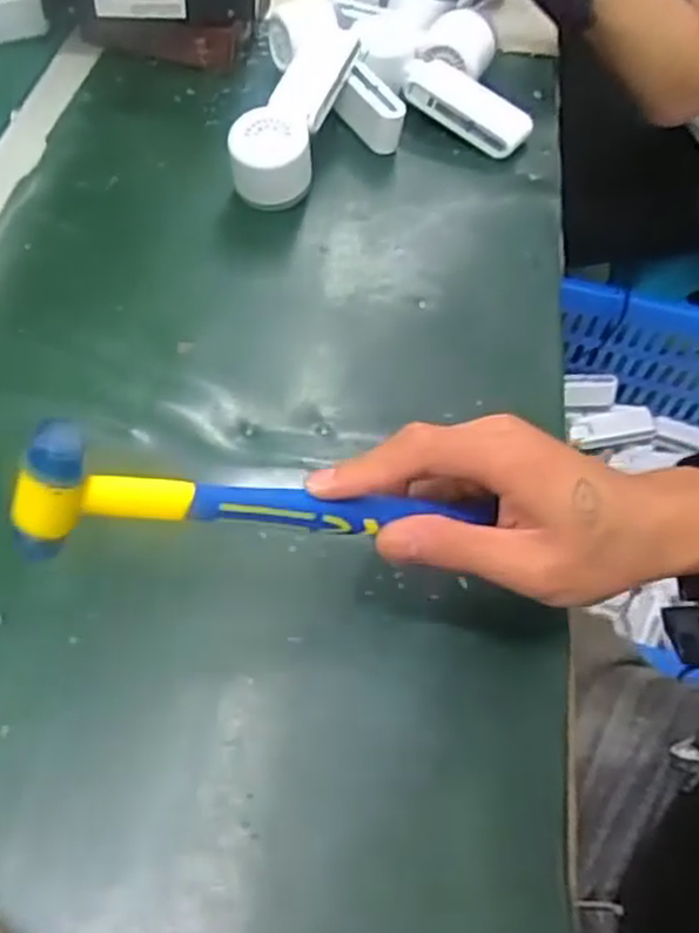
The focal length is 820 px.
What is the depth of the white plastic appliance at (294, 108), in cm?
64.1
